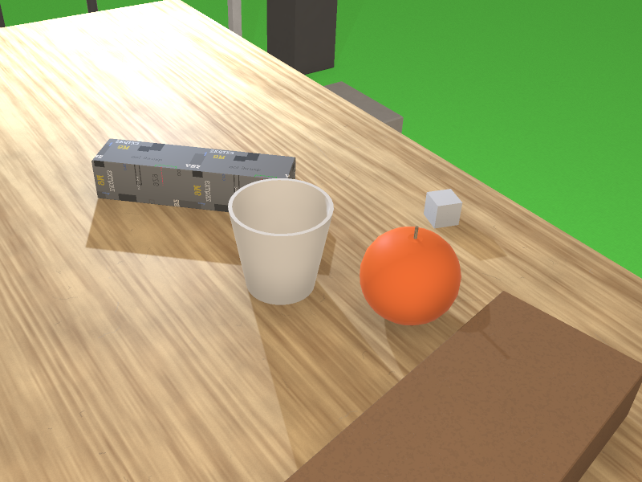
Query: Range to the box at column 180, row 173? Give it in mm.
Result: Around 645 millimeters
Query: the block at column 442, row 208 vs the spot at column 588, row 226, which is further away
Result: The spot at column 588, row 226
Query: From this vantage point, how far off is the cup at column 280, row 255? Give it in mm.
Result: Around 522 millimeters
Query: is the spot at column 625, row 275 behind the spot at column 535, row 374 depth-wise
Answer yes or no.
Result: Yes
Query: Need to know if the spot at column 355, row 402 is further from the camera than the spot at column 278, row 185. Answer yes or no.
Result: No
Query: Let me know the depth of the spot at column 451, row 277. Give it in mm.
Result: Around 514 millimeters
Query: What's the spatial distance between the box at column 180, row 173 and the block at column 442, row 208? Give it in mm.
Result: Around 239 millimeters
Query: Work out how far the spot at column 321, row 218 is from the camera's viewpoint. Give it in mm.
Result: Around 561 millimeters
